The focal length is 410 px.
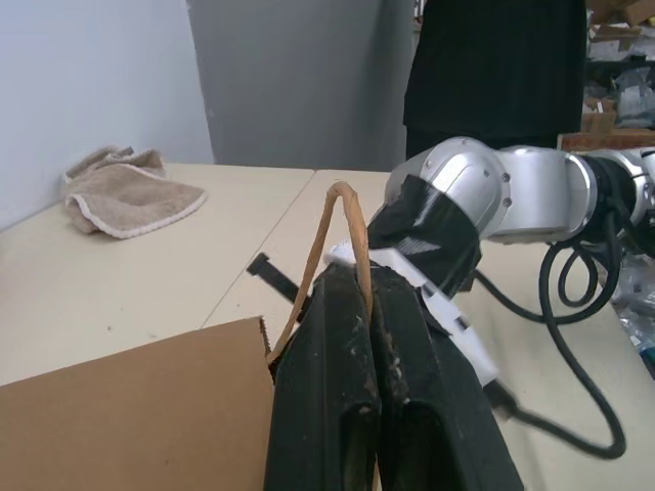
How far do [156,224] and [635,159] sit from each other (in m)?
0.53

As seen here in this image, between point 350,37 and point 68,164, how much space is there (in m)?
0.64

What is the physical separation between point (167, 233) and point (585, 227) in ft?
1.57

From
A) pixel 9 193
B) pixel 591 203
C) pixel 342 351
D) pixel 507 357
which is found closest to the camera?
pixel 342 351

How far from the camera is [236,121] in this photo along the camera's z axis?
985 mm

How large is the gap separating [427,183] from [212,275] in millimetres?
306

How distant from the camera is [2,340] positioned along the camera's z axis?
371 mm

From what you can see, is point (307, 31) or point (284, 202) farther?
point (307, 31)

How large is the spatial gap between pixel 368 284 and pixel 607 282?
0.26 m

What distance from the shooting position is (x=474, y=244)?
0.21 m

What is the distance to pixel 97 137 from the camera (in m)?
0.69

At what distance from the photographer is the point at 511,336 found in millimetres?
349

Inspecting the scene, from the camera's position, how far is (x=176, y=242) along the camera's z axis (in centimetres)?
51.9

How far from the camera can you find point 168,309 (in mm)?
402

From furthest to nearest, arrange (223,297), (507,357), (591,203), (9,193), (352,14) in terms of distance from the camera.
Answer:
(352,14) > (9,193) > (223,297) > (507,357) > (591,203)

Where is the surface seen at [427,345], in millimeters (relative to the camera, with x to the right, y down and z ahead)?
(16, 15, 63)

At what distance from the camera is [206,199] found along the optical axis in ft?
2.07

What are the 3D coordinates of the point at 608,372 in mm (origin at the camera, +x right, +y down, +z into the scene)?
(224, 99, 316)

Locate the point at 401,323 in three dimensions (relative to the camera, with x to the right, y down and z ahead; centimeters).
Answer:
(1.2, 1.2, 6.6)

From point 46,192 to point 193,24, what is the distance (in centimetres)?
51.1

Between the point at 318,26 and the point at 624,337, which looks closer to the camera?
the point at 624,337

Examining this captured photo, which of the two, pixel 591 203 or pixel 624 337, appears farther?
pixel 624 337

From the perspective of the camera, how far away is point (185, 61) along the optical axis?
0.88 m
